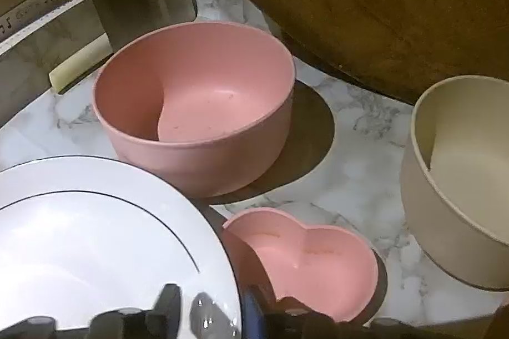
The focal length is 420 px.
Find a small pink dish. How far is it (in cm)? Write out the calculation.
Position in the image: (325, 266)
Endpoints: (295, 303), (309, 225)
Span in the image = √((309 - 295)² + (303 - 225)²) = 79 px
True span ≈ 3.8 cm
Distance = focal length · true span / span in the image = 420 · 3.8 / 79 = 20.2 cm
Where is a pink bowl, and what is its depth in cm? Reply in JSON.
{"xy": [192, 103], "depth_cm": 27.5}
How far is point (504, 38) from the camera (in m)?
0.18
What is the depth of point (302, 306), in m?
0.19
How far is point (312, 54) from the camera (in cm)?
26.9
